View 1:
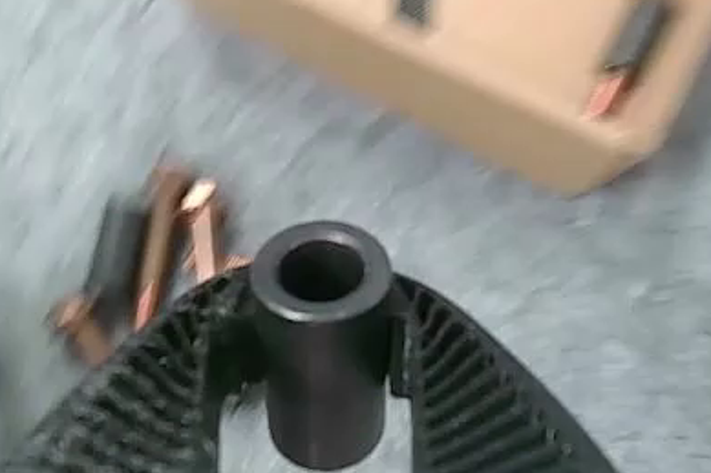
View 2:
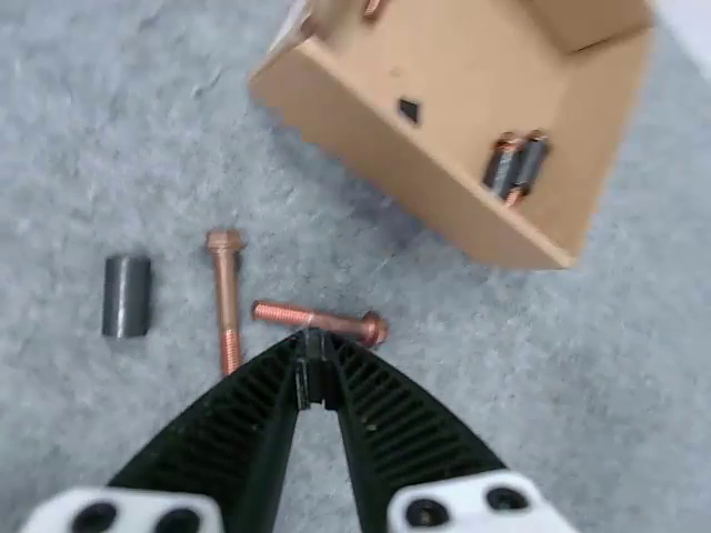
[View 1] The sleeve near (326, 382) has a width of 2 centimeters.
